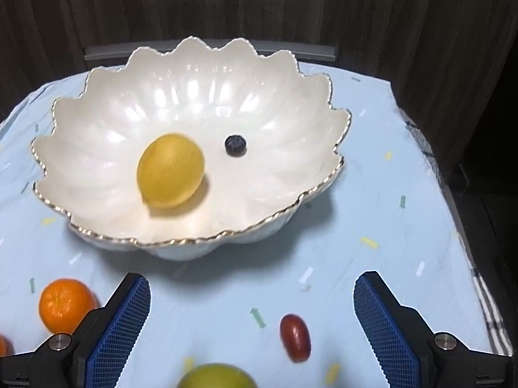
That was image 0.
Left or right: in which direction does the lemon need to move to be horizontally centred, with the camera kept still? right
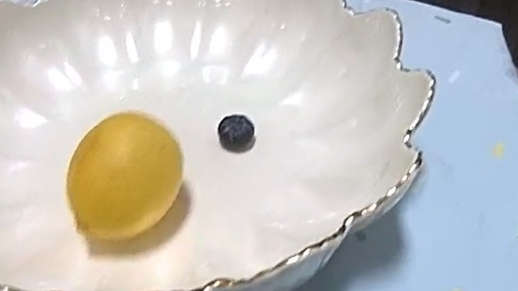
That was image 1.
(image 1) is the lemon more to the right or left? left
